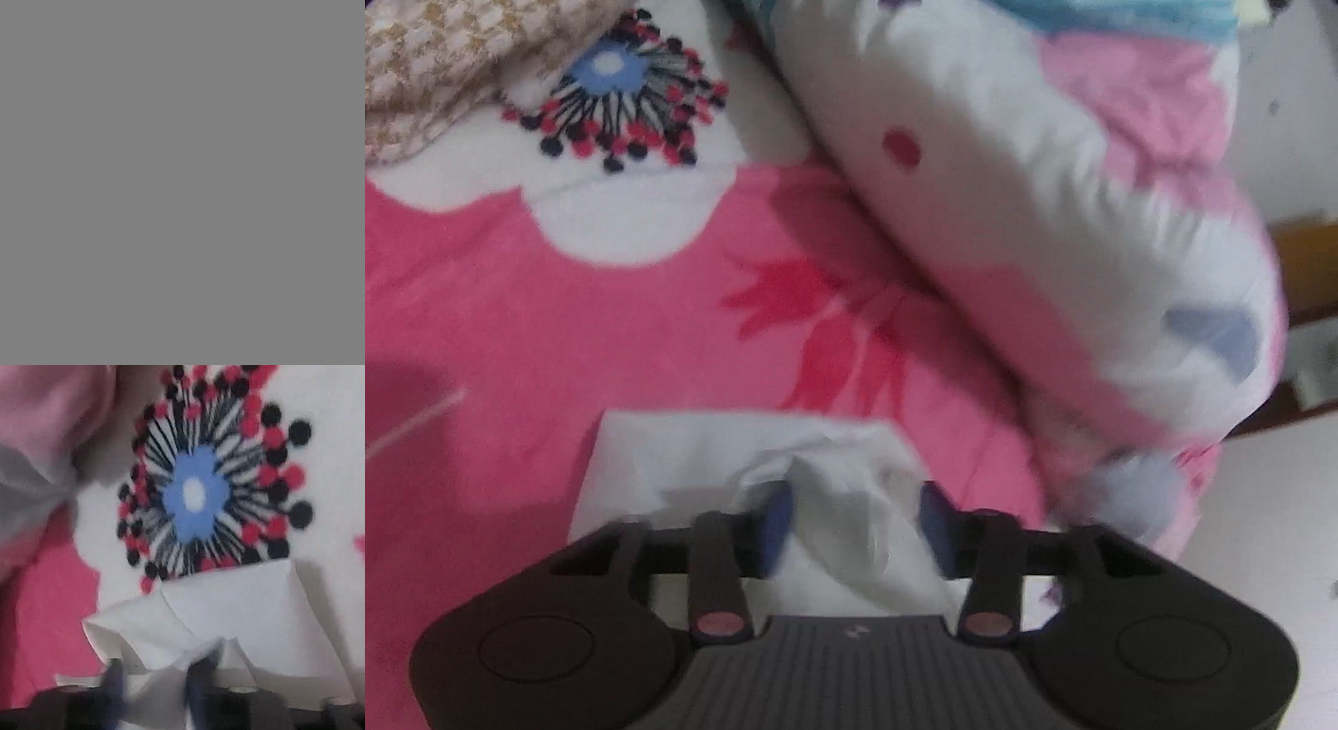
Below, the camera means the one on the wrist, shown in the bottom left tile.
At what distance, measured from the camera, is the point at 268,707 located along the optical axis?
3.48 inches

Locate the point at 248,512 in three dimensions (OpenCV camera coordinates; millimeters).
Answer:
(29, -15, 195)

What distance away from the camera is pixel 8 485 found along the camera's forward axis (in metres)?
0.24

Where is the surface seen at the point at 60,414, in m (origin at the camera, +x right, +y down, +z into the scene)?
(-0.061, -0.068, 0.215)

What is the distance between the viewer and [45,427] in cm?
21.7

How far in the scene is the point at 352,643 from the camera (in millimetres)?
155

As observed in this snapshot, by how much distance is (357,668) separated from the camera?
0.501ft

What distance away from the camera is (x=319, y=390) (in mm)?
170

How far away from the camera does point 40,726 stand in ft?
0.25

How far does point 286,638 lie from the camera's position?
136mm

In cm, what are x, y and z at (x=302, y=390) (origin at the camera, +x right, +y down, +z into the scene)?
(5.1, -6.5, 17.5)

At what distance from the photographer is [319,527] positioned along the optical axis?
16.9 cm
